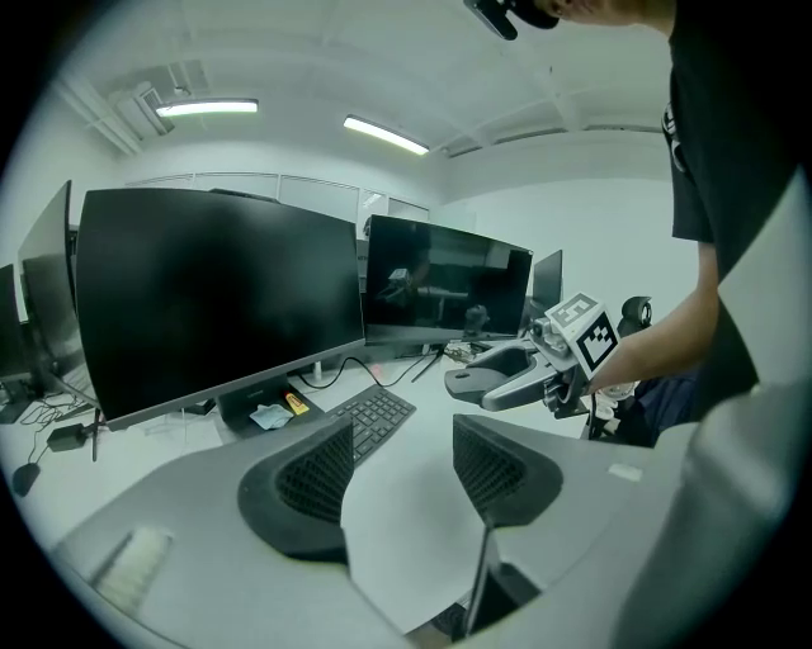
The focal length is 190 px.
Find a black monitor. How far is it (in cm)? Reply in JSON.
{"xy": [438, 284], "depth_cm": 56.8}
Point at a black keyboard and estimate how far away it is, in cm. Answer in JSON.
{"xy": [378, 413], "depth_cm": 39.5}
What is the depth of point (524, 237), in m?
2.40
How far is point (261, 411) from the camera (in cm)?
33.8
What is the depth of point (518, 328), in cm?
74.1
